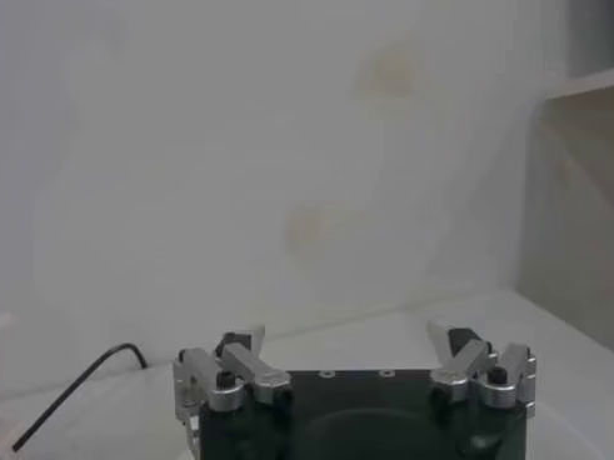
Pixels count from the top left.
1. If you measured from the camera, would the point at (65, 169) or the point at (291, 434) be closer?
the point at (291, 434)
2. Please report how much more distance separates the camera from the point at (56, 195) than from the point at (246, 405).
14.9 inches
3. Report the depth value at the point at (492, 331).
18.3 inches
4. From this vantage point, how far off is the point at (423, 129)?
21.3 inches
